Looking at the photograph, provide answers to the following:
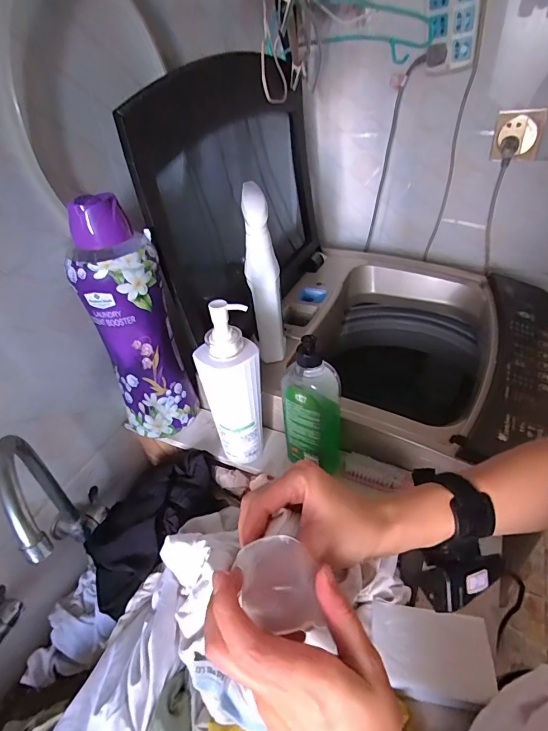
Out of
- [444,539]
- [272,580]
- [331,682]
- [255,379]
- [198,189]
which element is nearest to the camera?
[331,682]

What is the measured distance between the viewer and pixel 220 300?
1.531 feet

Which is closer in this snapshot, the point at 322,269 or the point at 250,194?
the point at 250,194

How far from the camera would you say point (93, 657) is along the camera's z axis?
0.559m

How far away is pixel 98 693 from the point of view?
404 millimetres

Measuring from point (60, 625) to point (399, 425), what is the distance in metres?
0.559

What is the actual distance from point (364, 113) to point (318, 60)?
16.0 centimetres

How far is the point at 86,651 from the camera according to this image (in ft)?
1.841

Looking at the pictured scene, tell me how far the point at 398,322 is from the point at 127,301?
67.8 centimetres

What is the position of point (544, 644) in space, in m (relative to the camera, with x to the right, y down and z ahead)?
(0.763, 0.787, 1.148)

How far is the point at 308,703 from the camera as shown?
0.686 ft

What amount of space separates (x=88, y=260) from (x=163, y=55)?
1.237 ft

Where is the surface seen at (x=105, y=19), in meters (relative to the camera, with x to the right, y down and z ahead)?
(-0.209, -0.428, 0.505)

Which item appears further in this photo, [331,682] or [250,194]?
[250,194]

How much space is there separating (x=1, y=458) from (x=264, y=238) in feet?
1.327

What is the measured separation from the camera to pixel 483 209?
1057mm

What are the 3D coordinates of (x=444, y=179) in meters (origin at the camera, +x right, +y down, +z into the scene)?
(0.397, -0.431, 0.946)

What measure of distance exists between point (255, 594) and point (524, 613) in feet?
4.438

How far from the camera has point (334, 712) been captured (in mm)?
208

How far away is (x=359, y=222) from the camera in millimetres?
1120

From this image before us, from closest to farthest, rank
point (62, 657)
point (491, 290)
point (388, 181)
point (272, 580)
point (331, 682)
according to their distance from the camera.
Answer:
point (331, 682) → point (272, 580) → point (62, 657) → point (491, 290) → point (388, 181)

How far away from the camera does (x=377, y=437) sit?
1.861 ft
